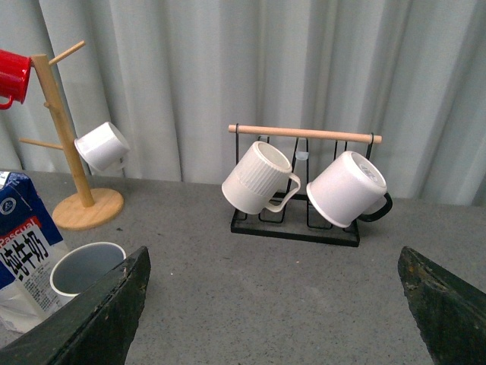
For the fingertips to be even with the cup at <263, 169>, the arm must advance 33.1 centimeters.
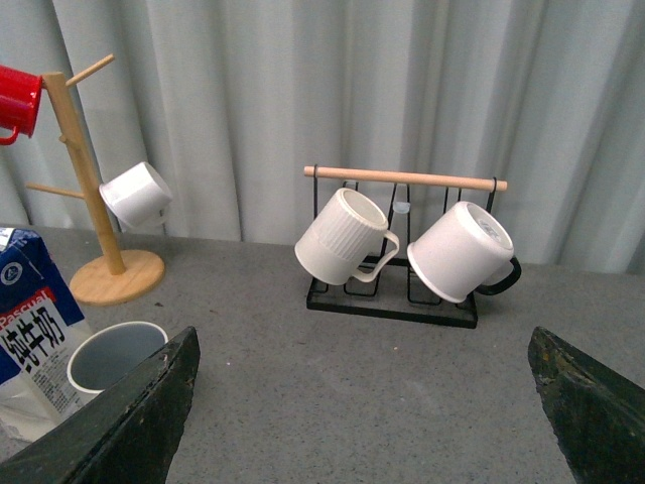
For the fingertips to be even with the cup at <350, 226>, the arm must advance 33.0 centimeters.
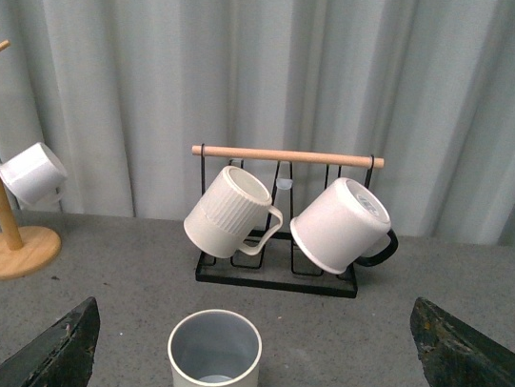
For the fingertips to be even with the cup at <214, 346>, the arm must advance 19.5 centimeters.
